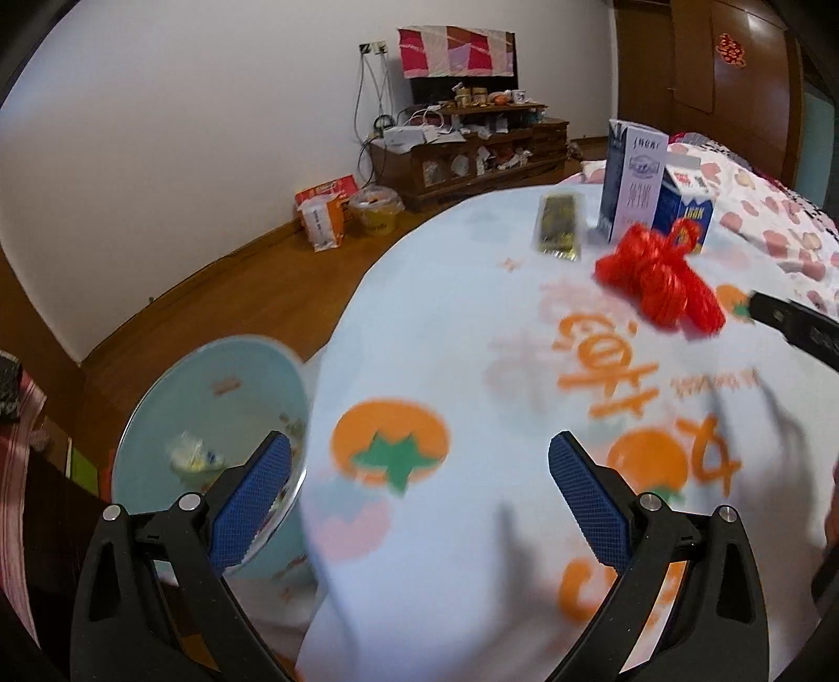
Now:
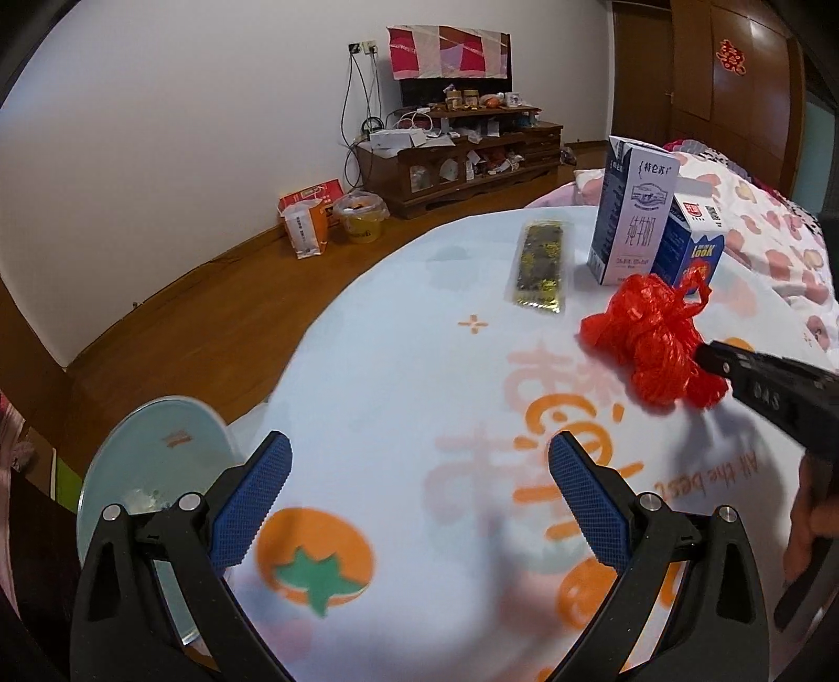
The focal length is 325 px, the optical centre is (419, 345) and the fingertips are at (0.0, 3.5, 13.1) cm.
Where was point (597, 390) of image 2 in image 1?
[614, 312]
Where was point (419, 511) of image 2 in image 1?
[482, 393]
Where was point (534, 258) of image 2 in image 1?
[553, 219]
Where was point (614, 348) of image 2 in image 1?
[624, 282]
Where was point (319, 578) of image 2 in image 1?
[397, 458]
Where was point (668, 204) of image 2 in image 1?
[661, 173]
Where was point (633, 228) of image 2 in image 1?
[633, 192]
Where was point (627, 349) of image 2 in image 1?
[634, 282]
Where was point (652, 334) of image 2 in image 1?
[652, 267]
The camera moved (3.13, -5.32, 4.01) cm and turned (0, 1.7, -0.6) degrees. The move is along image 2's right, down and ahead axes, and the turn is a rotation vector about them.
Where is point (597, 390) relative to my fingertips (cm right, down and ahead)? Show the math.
In image 1: (614, 312)
Lens distortion: too large to triangulate
Depth ≈ 18.6 cm
Right of the camera ≈ 11.5 cm
Down from the camera ≈ 2.9 cm
From the fingertips = (right, down, depth) - fingertips = (11.5, 2.9, 18.6) - (0.0, 3.5, 13.1) = (11.5, -0.6, 5.5) cm
Between the fingers? no
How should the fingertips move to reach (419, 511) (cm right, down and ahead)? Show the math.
In image 1: (482, 393)
Lens distortion: too large to triangulate
Depth ≈ 14.6 cm
Right of the camera ≈ 0.0 cm
Down from the camera ≈ 8.3 cm
From the fingertips = (right, down, depth) - fingertips = (0.0, 8.3, 14.6) - (0.0, 3.5, 13.1) = (0.0, 4.8, 1.5) cm
Between the fingers? no
